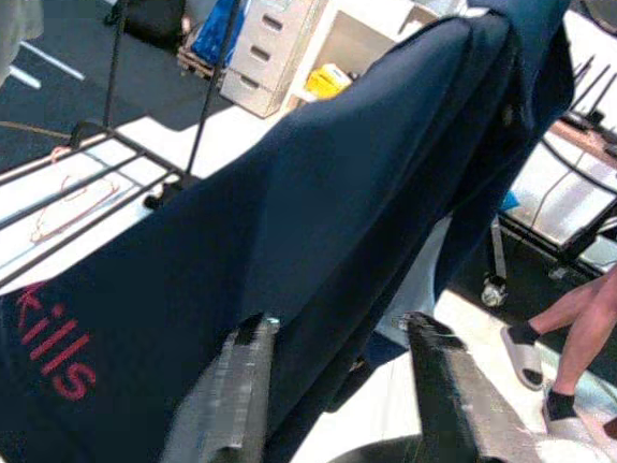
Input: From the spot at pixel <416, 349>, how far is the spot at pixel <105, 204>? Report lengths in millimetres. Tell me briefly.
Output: My estimate is 1190 mm.
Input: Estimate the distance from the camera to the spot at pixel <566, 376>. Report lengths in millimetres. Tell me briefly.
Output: The spot at pixel <566, 376> sits about 1196 mm away.
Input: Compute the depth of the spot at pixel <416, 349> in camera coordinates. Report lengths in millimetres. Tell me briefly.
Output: Depth: 96 mm.
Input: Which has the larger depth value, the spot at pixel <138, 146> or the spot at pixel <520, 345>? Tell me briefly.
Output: I think the spot at pixel <520, 345>.
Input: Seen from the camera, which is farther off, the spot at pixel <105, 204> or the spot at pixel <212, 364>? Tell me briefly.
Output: the spot at pixel <105, 204>
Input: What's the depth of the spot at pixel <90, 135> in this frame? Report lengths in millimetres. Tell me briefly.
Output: The depth is 1257 mm.
